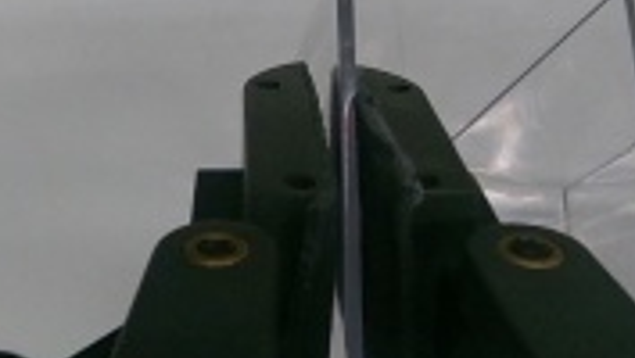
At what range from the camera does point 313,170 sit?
90 mm

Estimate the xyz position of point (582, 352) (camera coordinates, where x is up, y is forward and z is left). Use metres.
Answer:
(-0.014, 0.064, -0.021)

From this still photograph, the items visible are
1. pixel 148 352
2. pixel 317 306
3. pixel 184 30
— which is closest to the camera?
pixel 148 352

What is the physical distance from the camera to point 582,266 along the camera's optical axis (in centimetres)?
7.6

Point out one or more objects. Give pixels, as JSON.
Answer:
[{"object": "thin clear wall", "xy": [342, 144]}]

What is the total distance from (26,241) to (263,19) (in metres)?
0.09

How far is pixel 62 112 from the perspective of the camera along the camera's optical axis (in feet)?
0.64

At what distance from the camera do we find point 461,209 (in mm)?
85

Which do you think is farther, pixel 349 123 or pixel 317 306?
pixel 349 123

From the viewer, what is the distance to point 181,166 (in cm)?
19.8

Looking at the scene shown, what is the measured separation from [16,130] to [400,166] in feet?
0.43

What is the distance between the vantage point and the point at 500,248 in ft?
0.26

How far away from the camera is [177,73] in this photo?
0.20 metres

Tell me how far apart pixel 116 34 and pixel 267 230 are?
0.14 meters

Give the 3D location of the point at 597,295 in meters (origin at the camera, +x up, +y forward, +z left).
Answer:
(-0.010, 0.071, -0.025)

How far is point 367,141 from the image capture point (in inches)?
3.94
